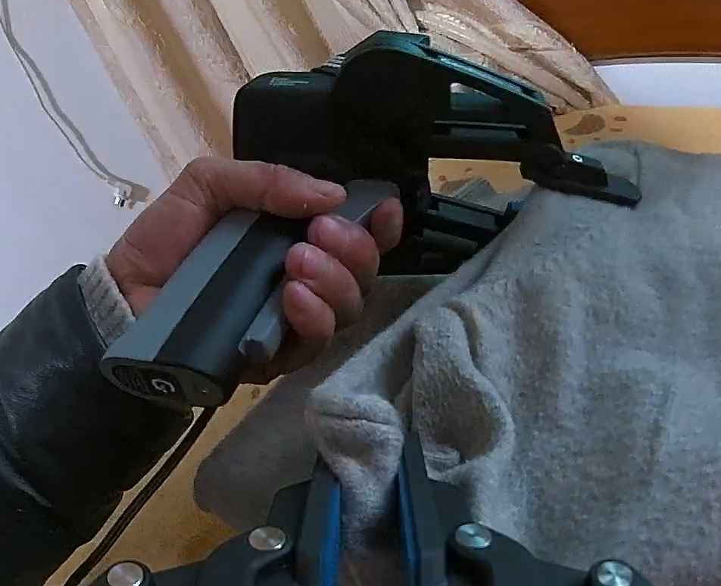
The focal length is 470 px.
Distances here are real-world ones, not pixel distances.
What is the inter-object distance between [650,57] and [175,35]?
711 millimetres

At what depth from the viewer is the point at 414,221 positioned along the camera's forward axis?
0.638 ft

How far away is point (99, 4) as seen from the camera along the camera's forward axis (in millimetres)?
669

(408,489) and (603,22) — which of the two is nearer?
(408,489)

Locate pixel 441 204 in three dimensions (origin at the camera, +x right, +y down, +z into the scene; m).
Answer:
(0.035, -0.039, 0.199)

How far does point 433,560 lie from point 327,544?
20mm

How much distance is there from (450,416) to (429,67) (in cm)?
11.2

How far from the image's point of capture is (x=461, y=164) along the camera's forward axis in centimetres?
42.4

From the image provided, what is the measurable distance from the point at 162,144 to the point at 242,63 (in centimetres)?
30.1

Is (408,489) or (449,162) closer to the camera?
(408,489)

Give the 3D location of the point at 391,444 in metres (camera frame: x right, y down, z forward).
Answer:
(0.007, 0.034, 0.102)

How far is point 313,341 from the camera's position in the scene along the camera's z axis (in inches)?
5.72

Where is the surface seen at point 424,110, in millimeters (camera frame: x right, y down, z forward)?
(22, -64, 151)

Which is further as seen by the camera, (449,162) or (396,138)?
(449,162)

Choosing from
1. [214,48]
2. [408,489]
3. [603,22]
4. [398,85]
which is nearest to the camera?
[408,489]

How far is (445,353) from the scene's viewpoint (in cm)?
12.4

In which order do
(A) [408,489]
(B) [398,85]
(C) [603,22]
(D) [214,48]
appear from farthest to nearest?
1. (D) [214,48]
2. (C) [603,22]
3. (B) [398,85]
4. (A) [408,489]

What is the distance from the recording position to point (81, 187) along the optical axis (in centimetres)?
84.8

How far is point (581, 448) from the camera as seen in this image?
0.111m

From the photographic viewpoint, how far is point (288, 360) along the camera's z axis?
0.491 ft

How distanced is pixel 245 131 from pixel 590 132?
13.14 inches

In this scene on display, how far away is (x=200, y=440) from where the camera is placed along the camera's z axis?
0.859 ft

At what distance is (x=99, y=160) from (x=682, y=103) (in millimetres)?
1026
